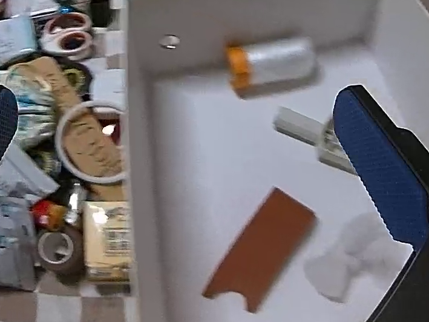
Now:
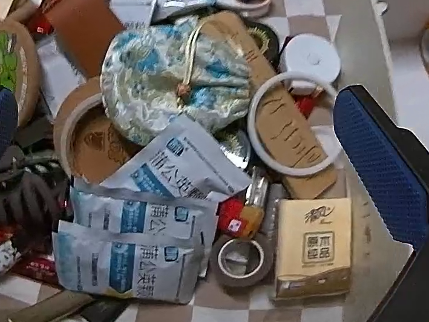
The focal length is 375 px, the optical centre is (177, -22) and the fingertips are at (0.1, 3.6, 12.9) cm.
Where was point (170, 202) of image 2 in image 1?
out of view
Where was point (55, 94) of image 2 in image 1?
out of view
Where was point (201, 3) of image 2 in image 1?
[27, 52]
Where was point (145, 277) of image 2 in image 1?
out of view
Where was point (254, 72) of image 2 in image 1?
[61, 102]
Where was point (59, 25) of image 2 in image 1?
out of view
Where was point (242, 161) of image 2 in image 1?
[51, 171]
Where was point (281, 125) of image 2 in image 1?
[87, 143]
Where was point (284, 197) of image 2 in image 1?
[88, 199]
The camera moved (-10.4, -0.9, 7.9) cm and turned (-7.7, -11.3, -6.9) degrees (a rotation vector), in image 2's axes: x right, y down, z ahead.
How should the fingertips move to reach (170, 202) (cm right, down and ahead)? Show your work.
Same point in image 1: out of view, so can't triangulate
Depth: about 19.3 cm
Right of the camera: about -0.4 cm
Down from the camera: about 13.3 cm
Offset = (right, down, depth) - fingertips = (-0.4, 13.3, 19.3) - (0.1, 3.6, 12.9) = (-0.5, 9.7, 6.4) cm
Would closing now pinch that exact spot? no
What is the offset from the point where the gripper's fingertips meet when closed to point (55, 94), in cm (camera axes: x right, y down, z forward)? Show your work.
Same point in image 1: out of view, so can't triangulate
Depth: about 26.0 cm
Right of the camera: about -9.1 cm
Down from the camera: about 8.7 cm
Offset = (right, down, depth) - fingertips = (-9.1, 8.7, 26.0) - (0.1, 3.6, 12.9) = (-9.2, 5.1, 13.1) cm
Would closing now pinch that exact spot? no
